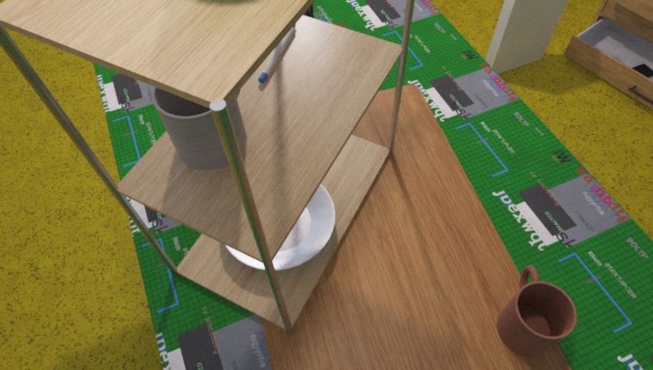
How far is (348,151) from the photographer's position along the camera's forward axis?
2.777 feet

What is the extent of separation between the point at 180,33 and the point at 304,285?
46.6 centimetres

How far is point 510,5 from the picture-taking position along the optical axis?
1.689 meters

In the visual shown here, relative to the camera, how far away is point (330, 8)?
3.572 feet

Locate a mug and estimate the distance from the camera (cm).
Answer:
(537, 314), 67.6 cm

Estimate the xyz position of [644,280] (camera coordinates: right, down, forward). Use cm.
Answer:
(47.7, 14.3, 70.4)

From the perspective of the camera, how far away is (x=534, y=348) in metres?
0.614

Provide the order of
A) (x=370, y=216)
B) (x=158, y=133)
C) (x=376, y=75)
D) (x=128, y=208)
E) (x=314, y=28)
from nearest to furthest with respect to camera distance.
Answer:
(x=128, y=208) < (x=376, y=75) < (x=314, y=28) < (x=370, y=216) < (x=158, y=133)

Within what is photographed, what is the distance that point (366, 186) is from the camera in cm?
80.3

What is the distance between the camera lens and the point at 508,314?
624 mm

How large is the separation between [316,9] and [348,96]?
0.568 metres

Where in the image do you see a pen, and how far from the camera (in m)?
(276, 55), 0.638 m

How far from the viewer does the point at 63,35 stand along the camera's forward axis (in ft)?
1.072

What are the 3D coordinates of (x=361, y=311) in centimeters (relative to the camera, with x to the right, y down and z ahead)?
(5.1, 18.6, 69.0)

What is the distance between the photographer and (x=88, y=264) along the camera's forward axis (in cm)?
154.3

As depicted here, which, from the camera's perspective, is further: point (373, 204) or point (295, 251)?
point (373, 204)

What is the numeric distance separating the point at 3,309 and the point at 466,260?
1453mm

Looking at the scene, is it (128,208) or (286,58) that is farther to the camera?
(286,58)

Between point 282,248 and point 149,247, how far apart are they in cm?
21.8
